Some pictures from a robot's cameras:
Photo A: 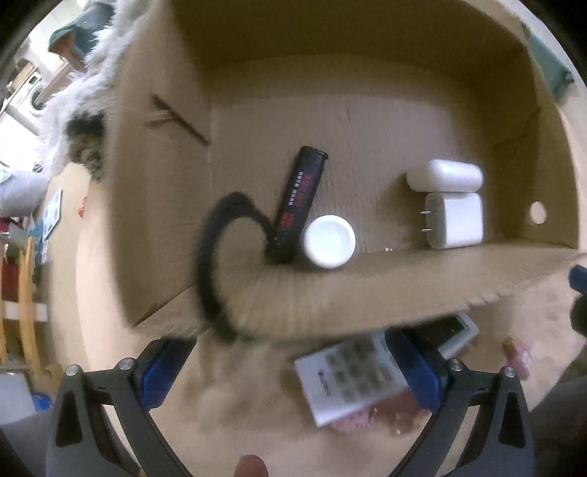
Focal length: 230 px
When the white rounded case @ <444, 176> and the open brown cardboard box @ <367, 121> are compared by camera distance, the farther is the open brown cardboard box.
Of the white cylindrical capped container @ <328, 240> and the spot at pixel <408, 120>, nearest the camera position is the white cylindrical capped container @ <328, 240>.
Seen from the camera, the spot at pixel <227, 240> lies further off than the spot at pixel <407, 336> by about five centimetres.
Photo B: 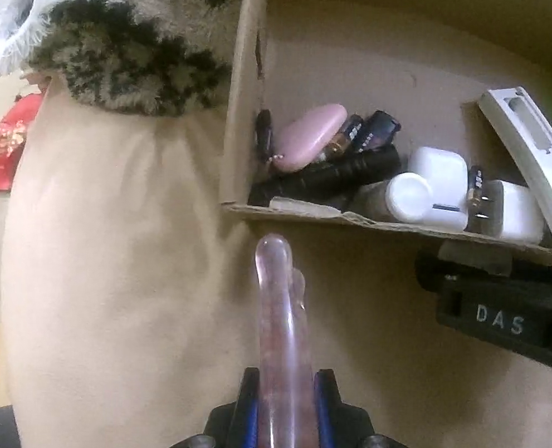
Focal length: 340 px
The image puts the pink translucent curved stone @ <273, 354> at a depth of eleven centimetres.
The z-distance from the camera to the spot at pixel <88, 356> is seventeen centimetres.
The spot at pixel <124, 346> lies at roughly seventeen centimetres from the camera.
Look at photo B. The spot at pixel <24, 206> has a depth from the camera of twenty-one centimetres.
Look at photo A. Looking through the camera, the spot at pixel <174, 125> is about ten centimetres away.
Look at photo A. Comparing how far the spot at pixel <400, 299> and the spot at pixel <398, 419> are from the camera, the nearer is the spot at pixel <400, 299>.
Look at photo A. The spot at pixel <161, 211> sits nine centimetres from the camera.
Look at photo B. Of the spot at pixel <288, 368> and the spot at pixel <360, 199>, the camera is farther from the spot at pixel <360, 199>.
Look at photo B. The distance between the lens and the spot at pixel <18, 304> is eighteen centimetres.
